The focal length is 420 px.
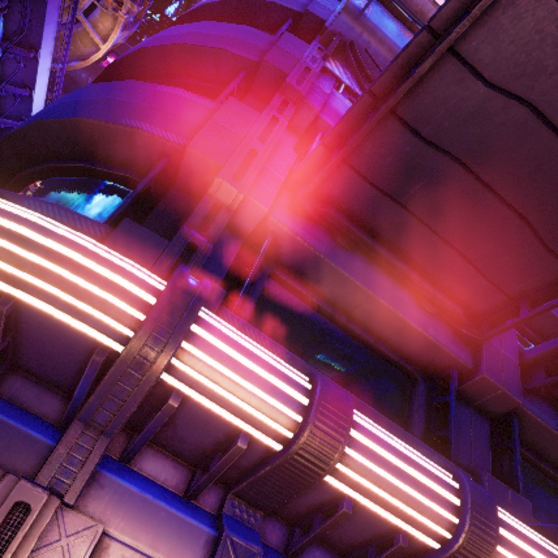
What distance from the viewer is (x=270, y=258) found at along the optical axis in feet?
20.0

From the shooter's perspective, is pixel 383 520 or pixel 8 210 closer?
pixel 8 210

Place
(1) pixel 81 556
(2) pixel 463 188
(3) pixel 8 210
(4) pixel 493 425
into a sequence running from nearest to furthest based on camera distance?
(1) pixel 81 556
(3) pixel 8 210
(2) pixel 463 188
(4) pixel 493 425

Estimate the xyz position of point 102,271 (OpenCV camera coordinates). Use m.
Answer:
(-1.37, -0.05, 3.09)

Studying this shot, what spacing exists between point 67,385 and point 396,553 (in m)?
3.30

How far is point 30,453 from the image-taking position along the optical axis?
2.97 metres

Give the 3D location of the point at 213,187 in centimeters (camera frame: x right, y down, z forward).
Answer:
(-83, -112, 508)

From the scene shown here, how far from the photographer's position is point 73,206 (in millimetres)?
5296

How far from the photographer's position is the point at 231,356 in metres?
3.38

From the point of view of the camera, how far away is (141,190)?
16.1 feet

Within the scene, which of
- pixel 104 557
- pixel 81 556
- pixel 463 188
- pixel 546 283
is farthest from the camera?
pixel 546 283

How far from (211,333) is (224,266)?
2.14 metres

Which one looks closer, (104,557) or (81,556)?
(81,556)

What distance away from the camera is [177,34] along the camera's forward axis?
312 inches

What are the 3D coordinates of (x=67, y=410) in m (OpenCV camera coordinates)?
(-1.71, 1.05, 3.18)

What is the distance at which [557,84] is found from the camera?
4.64 metres

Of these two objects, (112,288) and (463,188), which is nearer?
(112,288)

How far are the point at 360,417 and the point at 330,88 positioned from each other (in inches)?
258

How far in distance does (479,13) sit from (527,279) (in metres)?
3.73

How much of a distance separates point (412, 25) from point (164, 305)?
9031mm

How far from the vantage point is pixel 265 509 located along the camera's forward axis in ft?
12.5

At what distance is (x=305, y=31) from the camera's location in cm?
941

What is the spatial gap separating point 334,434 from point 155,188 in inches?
149
